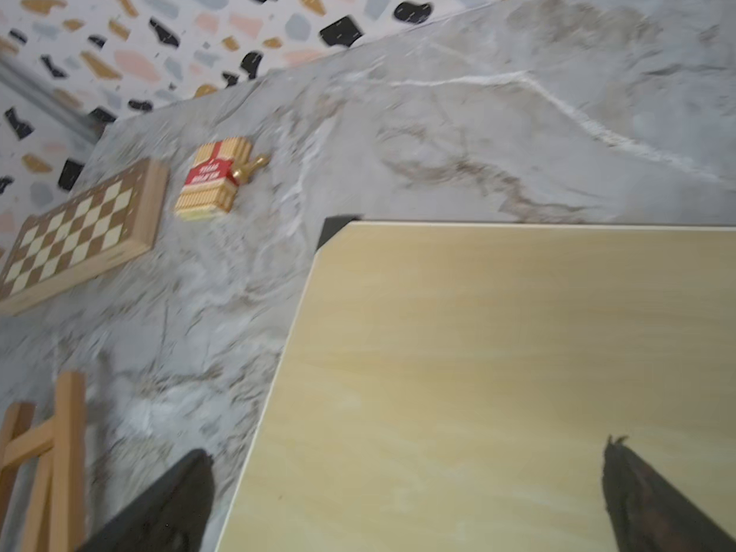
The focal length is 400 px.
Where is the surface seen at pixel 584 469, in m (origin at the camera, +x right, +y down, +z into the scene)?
(0.116, 0.095, 0.208)

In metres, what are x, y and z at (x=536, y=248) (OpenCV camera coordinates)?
(0.118, -0.018, 0.264)

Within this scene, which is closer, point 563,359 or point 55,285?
point 563,359

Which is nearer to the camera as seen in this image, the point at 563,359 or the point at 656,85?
the point at 563,359

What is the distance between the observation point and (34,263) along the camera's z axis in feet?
1.782

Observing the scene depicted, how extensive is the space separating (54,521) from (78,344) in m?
0.189

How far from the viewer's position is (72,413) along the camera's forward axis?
384 mm

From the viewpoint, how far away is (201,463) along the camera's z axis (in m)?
0.099

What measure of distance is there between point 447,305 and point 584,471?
0.397ft

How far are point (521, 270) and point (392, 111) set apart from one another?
21.9cm

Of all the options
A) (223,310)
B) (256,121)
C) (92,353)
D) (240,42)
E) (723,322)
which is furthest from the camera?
(240,42)

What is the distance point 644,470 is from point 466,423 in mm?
171

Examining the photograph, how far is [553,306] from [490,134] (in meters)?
0.157

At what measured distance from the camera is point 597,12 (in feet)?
1.064

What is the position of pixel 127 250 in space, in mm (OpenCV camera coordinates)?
(-271, -30, 486)

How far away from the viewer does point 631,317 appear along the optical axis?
22.1 centimetres

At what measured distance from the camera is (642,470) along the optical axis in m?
0.080

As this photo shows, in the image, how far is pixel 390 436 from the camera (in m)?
0.265

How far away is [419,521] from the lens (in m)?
0.239

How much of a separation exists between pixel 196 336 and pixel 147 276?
0.126m

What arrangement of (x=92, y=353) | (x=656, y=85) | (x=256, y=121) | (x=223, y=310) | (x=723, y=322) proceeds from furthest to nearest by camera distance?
1. (x=256, y=121)
2. (x=92, y=353)
3. (x=223, y=310)
4. (x=656, y=85)
5. (x=723, y=322)

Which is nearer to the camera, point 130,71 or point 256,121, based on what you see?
point 256,121

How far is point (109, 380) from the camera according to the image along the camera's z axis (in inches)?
16.91
